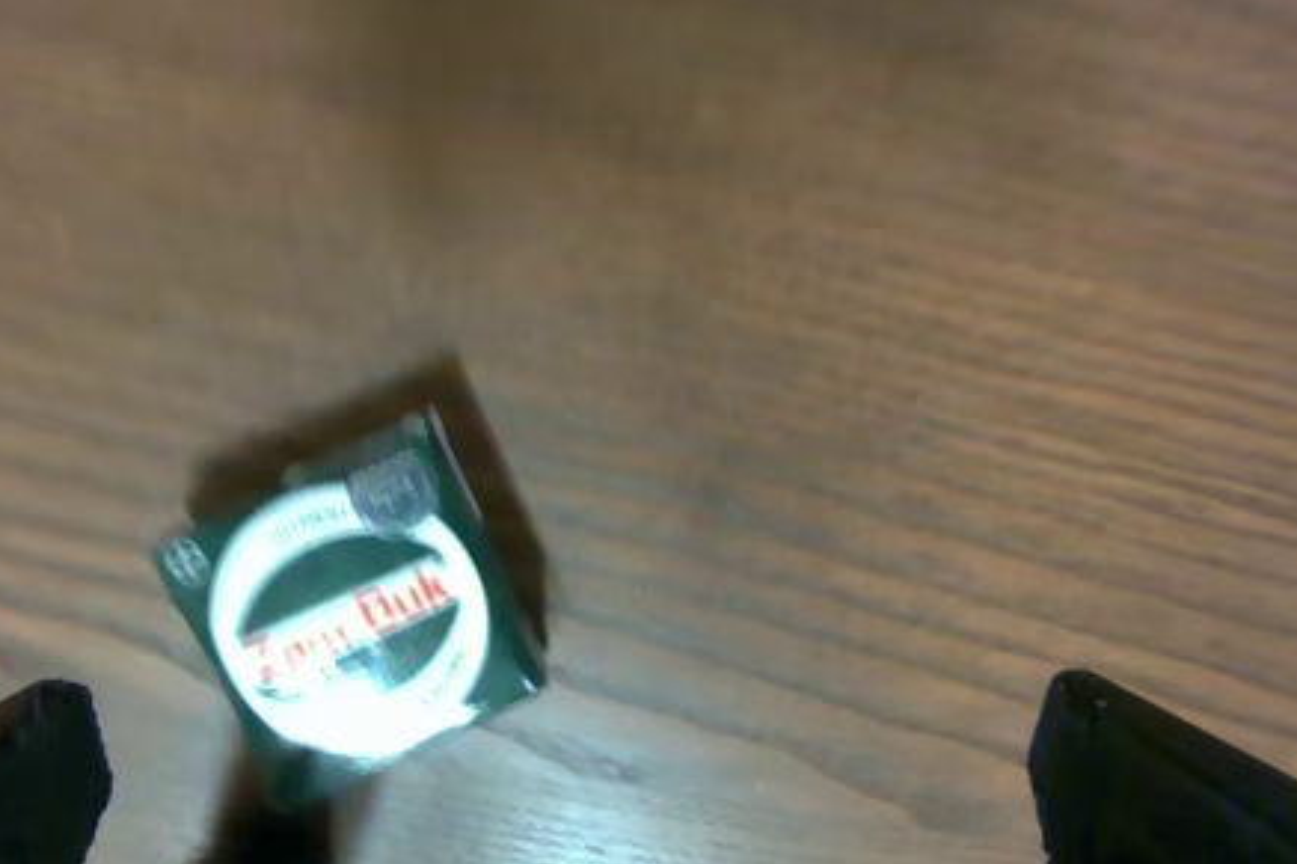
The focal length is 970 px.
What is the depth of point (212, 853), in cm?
23.2
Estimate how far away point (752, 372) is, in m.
0.218
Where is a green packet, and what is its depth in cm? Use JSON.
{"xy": [342, 595], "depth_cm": 19.5}
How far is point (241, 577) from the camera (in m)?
0.195
